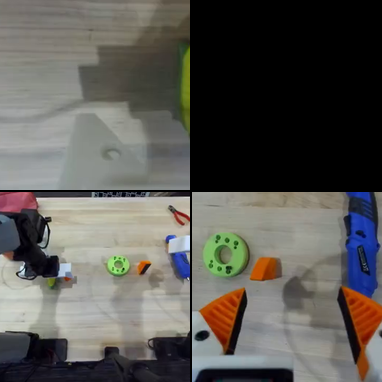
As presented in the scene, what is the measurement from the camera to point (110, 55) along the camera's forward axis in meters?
0.173

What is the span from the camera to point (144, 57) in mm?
172

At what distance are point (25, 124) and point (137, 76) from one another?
9.2cm

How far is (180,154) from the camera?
0.217 m

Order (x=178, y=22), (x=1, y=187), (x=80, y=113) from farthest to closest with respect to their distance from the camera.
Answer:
(x=1, y=187) → (x=80, y=113) → (x=178, y=22)

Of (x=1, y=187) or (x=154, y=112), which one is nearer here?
(x=154, y=112)

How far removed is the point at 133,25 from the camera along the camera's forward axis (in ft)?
0.528

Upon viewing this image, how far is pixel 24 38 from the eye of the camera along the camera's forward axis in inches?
6.80

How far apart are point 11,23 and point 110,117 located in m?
0.090

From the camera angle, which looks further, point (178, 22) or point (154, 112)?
point (154, 112)

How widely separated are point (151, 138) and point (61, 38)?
0.340ft

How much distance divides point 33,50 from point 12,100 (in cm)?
4.3

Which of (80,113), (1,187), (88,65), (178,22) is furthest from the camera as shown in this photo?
(1,187)

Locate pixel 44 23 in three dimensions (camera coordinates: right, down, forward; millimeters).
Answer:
(-29, -42, 166)

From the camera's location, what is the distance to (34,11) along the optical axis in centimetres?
16.3

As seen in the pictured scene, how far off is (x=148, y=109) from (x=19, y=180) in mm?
131

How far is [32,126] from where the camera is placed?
21.0 centimetres

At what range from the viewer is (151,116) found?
0.648ft

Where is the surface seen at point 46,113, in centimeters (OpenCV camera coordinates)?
(-3.4, 1.3, 20.2)

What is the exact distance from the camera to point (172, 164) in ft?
0.737

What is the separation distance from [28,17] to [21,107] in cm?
6.7

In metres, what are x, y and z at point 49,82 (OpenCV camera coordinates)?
(-0.029, -0.009, 0.188)
